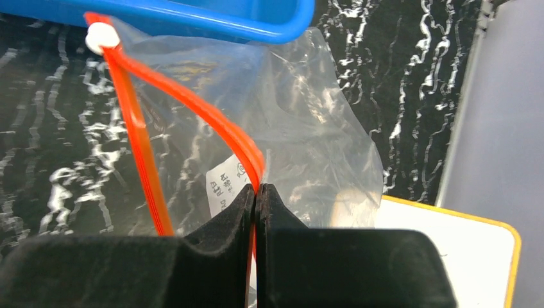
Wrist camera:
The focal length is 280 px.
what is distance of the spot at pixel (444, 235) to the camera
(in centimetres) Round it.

33 centimetres

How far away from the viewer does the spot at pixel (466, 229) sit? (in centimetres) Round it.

32 centimetres

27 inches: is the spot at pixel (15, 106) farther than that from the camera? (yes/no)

No

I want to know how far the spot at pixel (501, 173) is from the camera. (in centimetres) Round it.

42 centimetres

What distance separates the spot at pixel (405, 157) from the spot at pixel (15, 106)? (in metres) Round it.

0.52 metres

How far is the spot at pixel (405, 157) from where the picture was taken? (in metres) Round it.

0.45 metres

